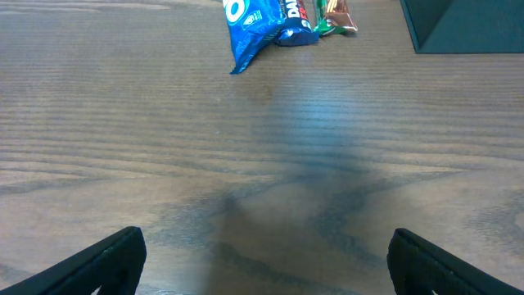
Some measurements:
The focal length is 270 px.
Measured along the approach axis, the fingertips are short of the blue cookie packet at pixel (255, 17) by 0.148 m.
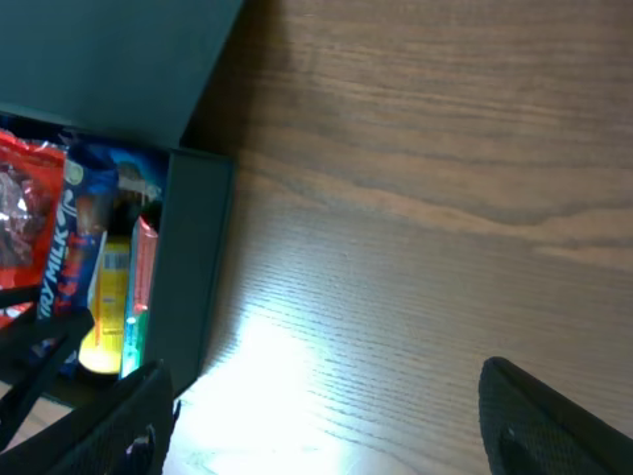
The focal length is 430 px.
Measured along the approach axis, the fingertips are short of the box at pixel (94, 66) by 0.211 m.
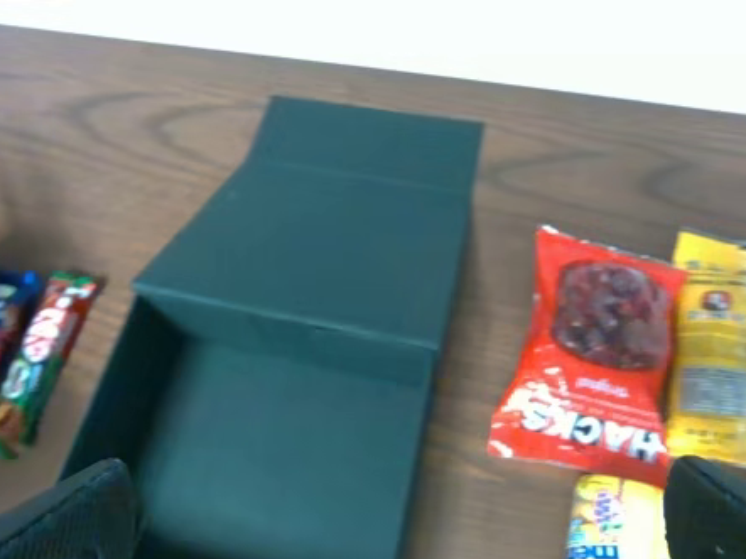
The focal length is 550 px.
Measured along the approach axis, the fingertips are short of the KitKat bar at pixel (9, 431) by 0.231 m.
